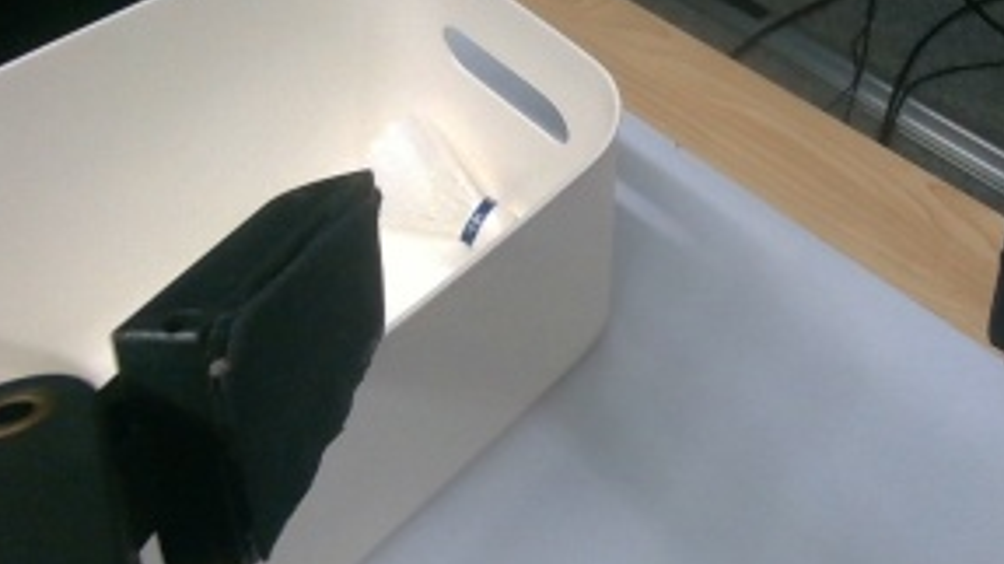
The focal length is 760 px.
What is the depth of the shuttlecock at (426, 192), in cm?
38.4
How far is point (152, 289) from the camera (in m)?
0.359
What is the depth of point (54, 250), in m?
0.317
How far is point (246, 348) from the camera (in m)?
0.062
